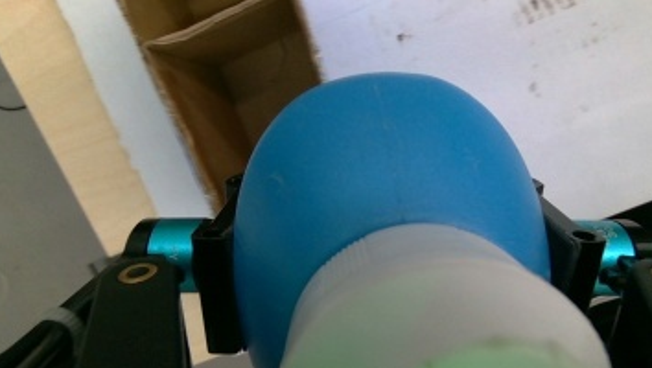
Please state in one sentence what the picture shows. The picture shows a robotic gripper holding a rounded blue object with a translucent whitish part, above a white surface with a brown cardboard box on it.
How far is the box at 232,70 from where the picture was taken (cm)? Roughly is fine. 40
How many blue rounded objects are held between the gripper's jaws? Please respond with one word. One
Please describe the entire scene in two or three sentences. A black gripper with teal cylindrical parts grasps a smooth blue object, in front of which a translucent whitish part with a greenish tint is visible. Behind it, an open brown cardboard box with a divider rests on a white surface marked with some dark stains. A light wooden edge and a grey area appear on the left side.
